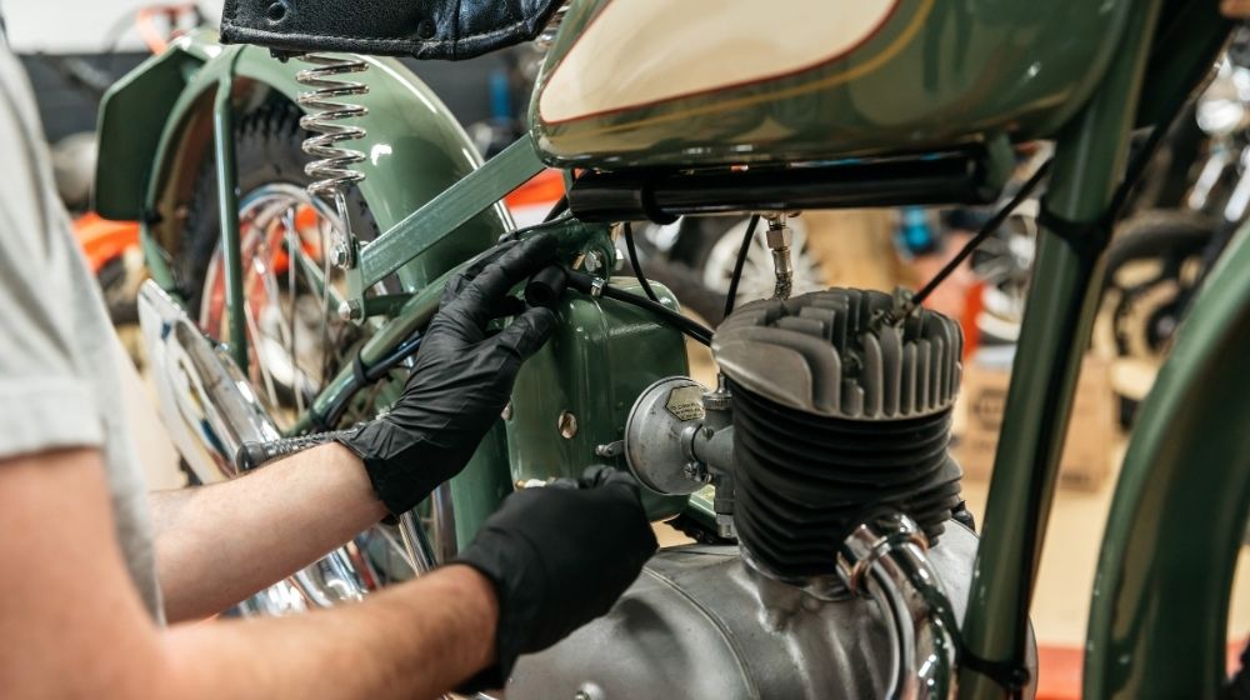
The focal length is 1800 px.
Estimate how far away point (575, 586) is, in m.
0.97
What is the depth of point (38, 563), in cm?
77.0
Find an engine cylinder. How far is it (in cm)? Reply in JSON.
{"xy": [835, 424], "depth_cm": 96.0}
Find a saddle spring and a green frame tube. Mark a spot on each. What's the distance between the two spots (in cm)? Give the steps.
Saddle spring: at (333, 160), depth ~ 127.7 cm
Green frame tube: at (230, 218), depth ~ 137.7 cm
Gap across the image ~ 10.0 cm
Depth gap = 137.7 - 127.7 = 10.0 cm
Distance = sqrt(gap across the image**2 + depth gap**2) = sqrt(10.0**2 + 10.0**2) = 14.1 cm
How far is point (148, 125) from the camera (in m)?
1.55
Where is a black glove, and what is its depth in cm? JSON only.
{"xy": [456, 378], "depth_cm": 111.3}
